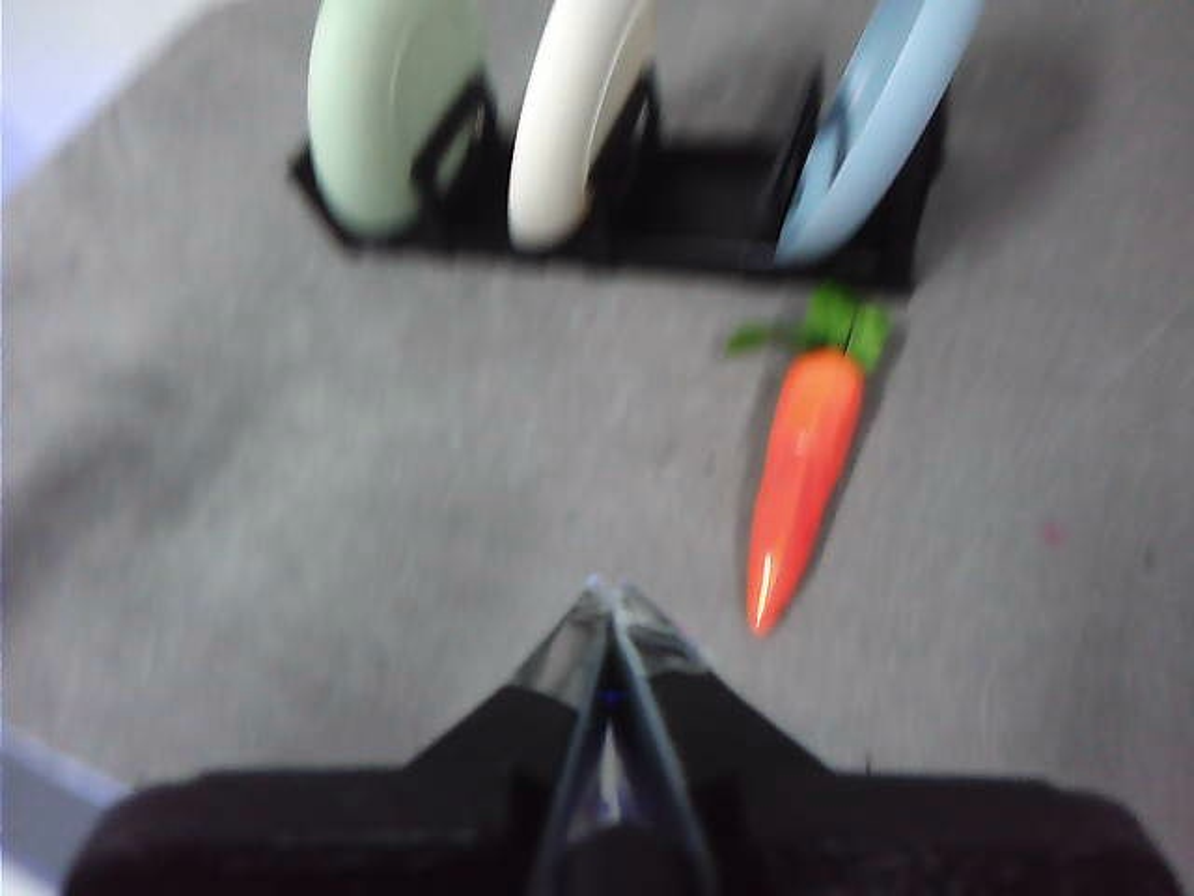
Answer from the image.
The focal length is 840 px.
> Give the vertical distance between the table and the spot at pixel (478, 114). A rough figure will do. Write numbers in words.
two inches
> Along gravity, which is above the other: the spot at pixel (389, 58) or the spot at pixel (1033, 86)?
the spot at pixel (389, 58)
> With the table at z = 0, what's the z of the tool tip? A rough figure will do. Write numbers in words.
ten inches
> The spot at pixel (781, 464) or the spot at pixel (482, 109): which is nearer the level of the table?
the spot at pixel (781, 464)
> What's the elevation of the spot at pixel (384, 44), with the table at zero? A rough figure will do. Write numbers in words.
six inches
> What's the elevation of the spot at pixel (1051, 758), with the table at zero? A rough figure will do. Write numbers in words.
zero inches
